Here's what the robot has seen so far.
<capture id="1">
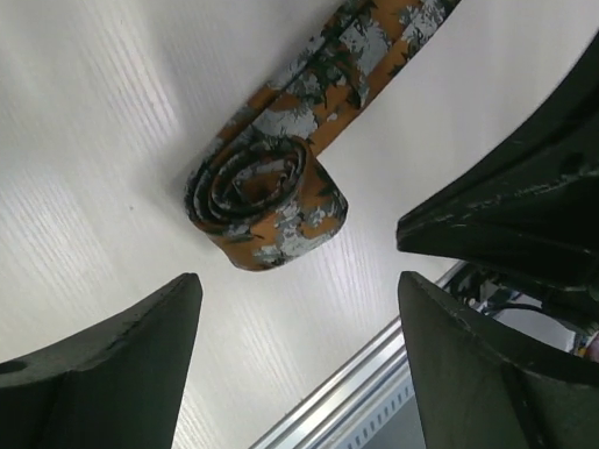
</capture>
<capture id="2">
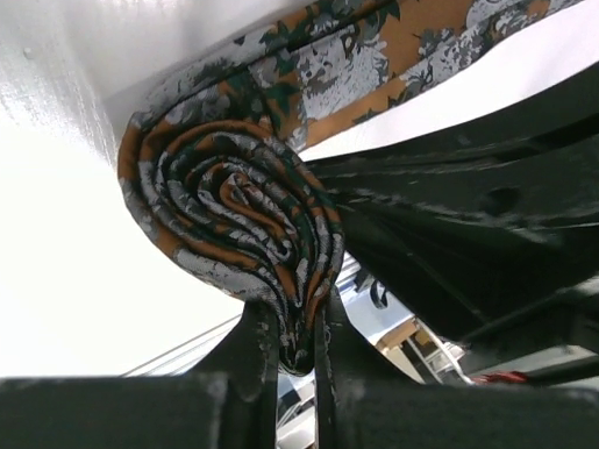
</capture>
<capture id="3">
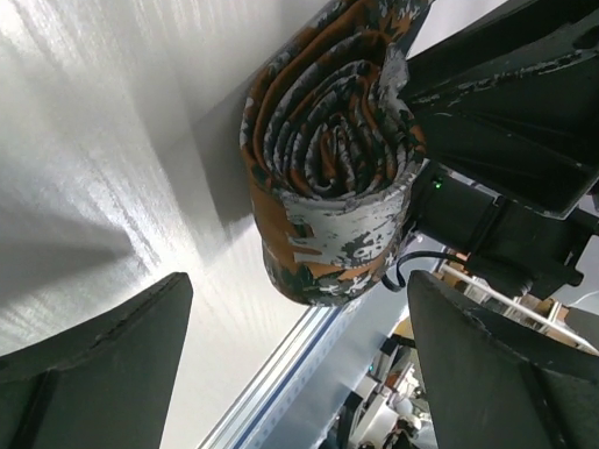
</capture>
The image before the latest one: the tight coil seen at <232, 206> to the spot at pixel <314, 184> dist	0.023 metres
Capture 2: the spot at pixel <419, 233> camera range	0.131 metres
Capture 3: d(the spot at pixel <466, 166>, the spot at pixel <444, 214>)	0.249 metres
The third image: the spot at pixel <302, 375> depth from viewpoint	0.411 metres
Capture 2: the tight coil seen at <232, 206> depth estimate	0.121 metres
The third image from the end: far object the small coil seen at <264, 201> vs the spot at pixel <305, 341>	the spot at pixel <305, 341>
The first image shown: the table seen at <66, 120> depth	0.206 metres
